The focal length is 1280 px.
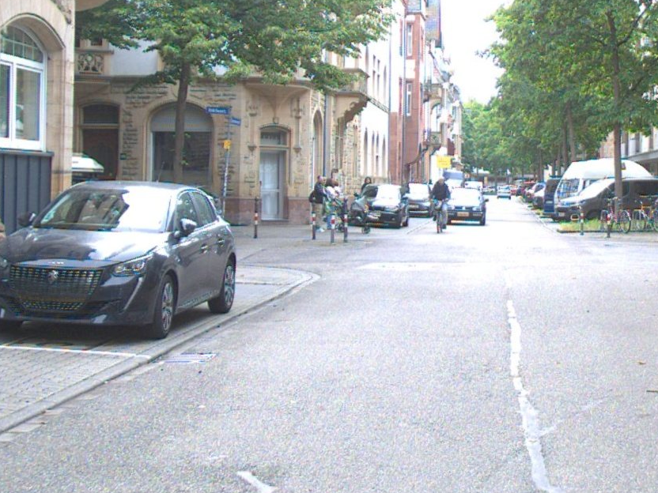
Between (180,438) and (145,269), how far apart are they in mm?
4869

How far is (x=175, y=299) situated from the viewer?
1305 centimetres

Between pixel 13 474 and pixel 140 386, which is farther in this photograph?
pixel 140 386

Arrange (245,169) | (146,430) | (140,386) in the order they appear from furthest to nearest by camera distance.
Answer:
1. (245,169)
2. (140,386)
3. (146,430)

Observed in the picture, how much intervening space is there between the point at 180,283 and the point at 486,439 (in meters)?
6.09

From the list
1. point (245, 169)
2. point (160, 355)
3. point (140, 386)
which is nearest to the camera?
point (140, 386)

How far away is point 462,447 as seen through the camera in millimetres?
7459

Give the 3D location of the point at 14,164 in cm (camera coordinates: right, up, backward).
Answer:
(-427, 108, -1806)

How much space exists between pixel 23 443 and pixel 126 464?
3.25 ft

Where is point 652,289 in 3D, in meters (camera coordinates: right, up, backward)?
(4.53, -0.59, -17.62)

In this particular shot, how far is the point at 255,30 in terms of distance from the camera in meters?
33.3

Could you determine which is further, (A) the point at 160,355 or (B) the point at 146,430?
(A) the point at 160,355

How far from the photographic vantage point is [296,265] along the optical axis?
2418 cm

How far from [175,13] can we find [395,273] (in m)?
11.7

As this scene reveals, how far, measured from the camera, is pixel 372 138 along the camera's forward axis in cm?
6336

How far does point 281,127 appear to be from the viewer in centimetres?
4258

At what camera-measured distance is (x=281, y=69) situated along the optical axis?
3544cm

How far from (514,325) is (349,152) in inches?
1597

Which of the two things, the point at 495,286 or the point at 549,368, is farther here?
the point at 495,286

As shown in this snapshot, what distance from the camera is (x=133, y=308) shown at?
40.2ft

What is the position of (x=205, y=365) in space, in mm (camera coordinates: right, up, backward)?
(-1036, -961, -11126)

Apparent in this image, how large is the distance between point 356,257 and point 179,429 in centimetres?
1766

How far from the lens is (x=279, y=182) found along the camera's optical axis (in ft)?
141
